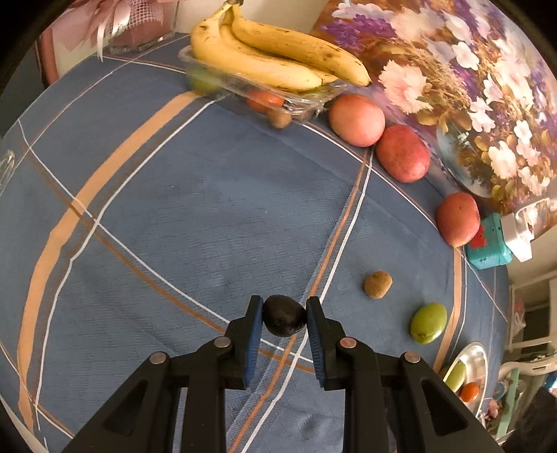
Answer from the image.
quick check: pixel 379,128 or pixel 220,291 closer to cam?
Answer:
Pixel 220,291
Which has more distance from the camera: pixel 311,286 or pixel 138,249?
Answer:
Pixel 311,286
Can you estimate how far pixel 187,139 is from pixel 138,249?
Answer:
4.3 in
